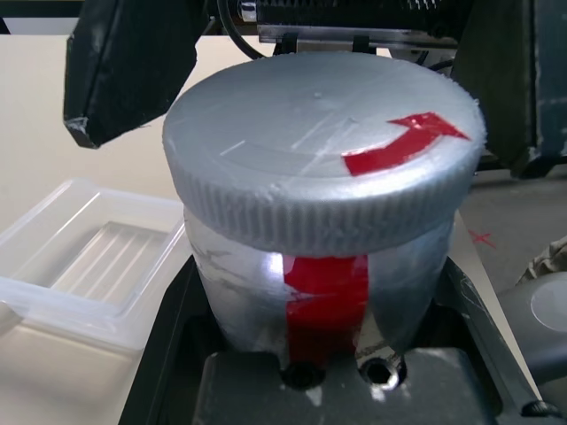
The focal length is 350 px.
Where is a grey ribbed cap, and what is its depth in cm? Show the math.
Position in the image: (306, 154)
Edges: (167, 159), (481, 149)
Size in the image = √((481 - 167)² + (159 - 149)²) = 314 px
Actual size ≈ 5.2 cm
Depth = focal length × actual size / size in the image = 350 × 5.2 / 314 = 5.8 cm
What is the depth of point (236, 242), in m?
0.060
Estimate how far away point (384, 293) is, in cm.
6.5
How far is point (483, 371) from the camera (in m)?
0.067
